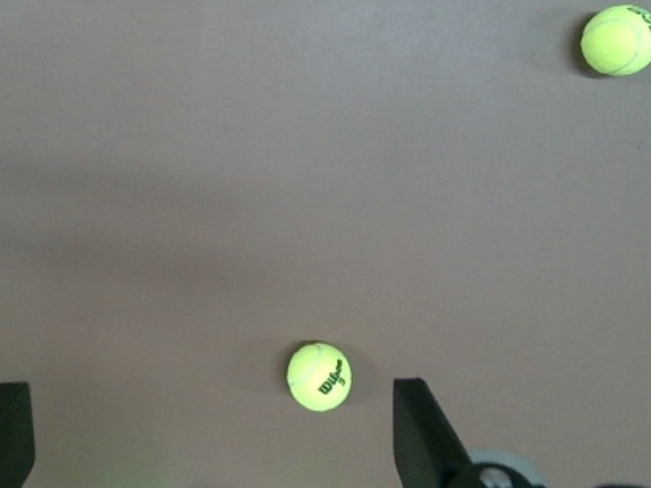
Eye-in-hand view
[request] What's the ball at (319, 376)'s width?
A. 7 cm B. 4 cm
[reply] A. 7 cm
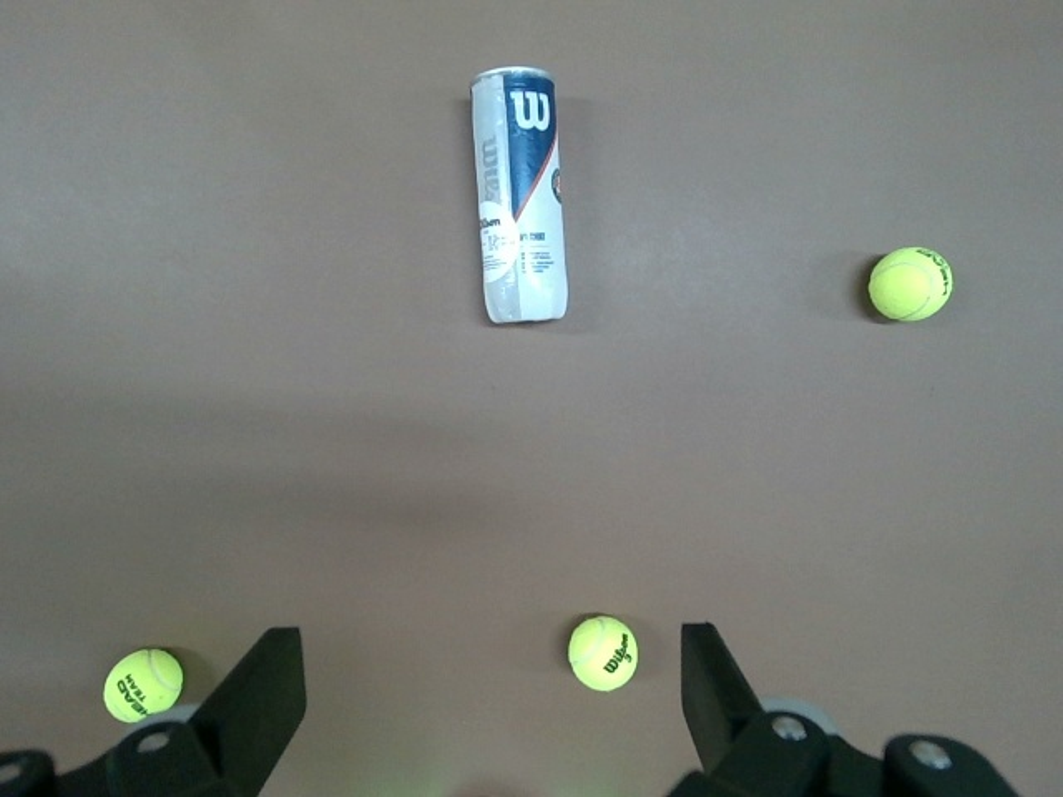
[request] What's the can at (515, 107)'s width?
A. 10 cm B. 5 cm C. 7 cm
[reply] C. 7 cm
